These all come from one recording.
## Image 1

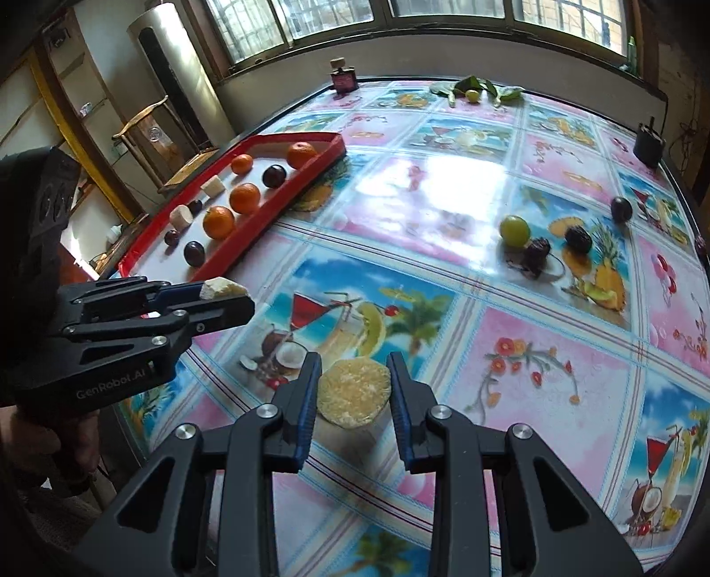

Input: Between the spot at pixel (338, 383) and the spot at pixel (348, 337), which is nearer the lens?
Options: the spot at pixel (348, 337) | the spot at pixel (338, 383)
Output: the spot at pixel (338, 383)
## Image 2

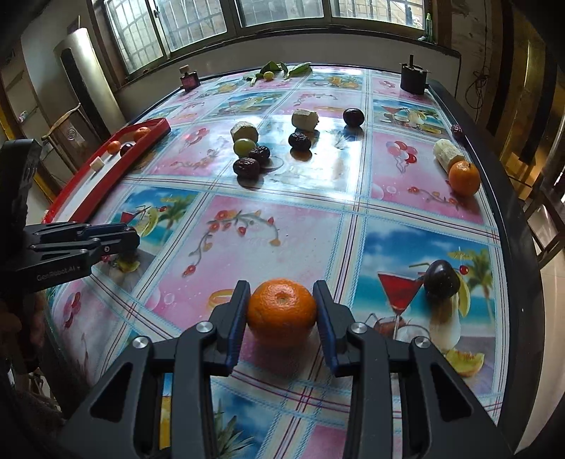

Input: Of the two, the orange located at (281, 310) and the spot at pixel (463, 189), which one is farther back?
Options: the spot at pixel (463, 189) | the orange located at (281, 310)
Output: the spot at pixel (463, 189)
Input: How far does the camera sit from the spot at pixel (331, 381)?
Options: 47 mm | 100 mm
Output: 100 mm
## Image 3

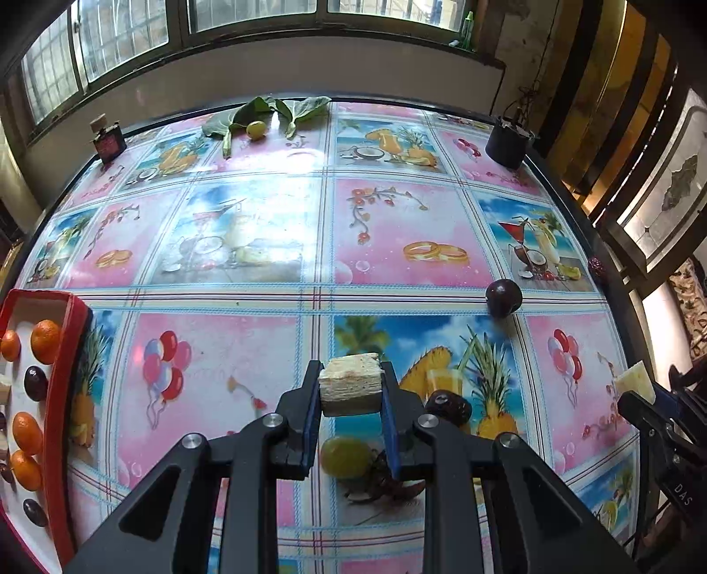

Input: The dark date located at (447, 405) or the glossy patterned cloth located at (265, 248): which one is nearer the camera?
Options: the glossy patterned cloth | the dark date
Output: the dark date
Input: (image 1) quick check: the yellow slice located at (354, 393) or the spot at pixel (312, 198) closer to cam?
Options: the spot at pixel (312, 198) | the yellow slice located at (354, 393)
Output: the yellow slice located at (354, 393)
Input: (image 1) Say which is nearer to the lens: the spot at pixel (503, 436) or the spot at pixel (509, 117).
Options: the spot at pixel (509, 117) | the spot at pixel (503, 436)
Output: the spot at pixel (503, 436)
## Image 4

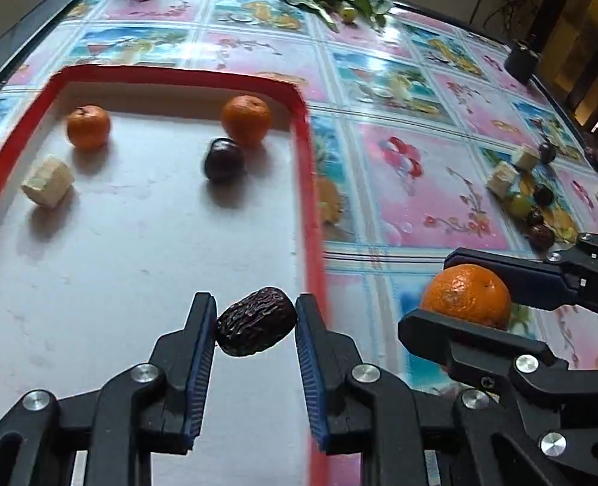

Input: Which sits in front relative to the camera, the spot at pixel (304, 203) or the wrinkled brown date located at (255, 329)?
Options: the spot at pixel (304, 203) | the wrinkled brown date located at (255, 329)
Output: the wrinkled brown date located at (255, 329)
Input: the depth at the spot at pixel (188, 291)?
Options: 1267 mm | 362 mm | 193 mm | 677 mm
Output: 193 mm
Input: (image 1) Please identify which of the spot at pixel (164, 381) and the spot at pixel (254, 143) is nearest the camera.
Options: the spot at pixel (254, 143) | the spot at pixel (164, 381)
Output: the spot at pixel (164, 381)
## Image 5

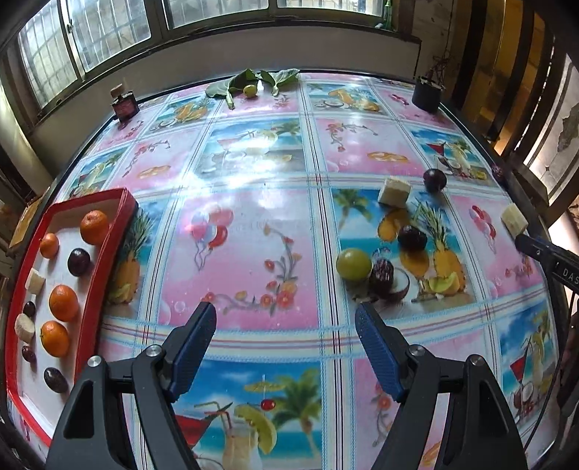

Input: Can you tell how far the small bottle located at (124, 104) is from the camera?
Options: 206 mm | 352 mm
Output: 352 mm
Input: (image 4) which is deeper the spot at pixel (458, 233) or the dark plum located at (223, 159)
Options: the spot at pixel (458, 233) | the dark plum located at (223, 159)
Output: the spot at pixel (458, 233)
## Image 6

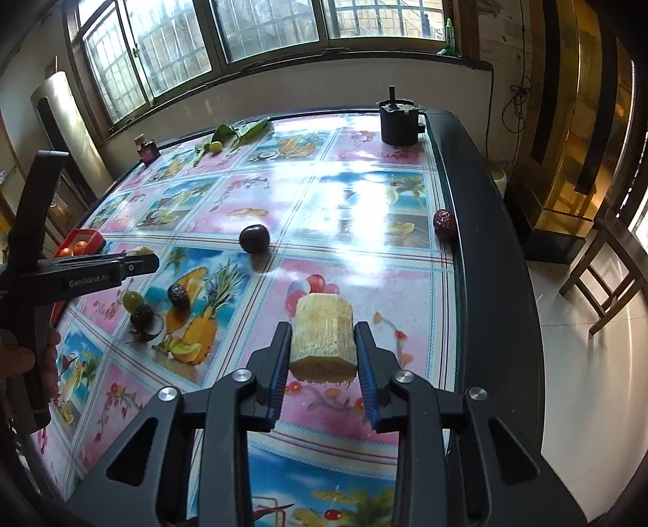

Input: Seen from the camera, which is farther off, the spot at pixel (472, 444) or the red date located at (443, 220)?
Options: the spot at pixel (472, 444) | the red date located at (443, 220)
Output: the red date located at (443, 220)
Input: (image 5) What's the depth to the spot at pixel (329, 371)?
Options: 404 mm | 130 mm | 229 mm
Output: 130 mm
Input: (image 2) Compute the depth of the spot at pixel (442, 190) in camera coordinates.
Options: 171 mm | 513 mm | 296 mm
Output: 171 mm
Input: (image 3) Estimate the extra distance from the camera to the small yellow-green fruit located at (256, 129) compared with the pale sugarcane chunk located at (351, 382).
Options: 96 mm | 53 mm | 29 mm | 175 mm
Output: 175 mm
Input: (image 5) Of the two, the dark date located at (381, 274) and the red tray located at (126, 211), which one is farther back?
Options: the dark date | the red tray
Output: the red tray
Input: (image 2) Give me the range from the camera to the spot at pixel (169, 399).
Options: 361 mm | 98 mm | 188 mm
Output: 98 mm
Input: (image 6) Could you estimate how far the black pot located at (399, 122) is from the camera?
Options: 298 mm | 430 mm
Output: 298 mm
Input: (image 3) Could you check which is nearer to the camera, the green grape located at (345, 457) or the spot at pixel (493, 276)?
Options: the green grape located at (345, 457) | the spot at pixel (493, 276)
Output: the green grape located at (345, 457)
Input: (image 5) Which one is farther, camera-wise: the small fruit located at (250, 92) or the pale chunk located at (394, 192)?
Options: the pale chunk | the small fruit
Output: the small fruit
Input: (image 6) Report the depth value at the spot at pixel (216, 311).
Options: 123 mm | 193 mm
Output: 193 mm
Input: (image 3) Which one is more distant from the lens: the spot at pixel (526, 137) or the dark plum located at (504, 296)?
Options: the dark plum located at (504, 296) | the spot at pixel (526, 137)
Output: the spot at pixel (526, 137)
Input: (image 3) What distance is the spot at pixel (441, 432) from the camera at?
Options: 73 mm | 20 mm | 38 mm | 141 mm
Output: 73 mm
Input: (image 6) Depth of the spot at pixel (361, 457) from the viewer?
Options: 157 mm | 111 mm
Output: 111 mm
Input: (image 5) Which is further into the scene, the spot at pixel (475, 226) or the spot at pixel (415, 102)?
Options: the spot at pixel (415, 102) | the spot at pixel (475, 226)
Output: the spot at pixel (415, 102)
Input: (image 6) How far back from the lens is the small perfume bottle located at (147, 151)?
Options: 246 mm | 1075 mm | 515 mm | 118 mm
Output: 515 mm
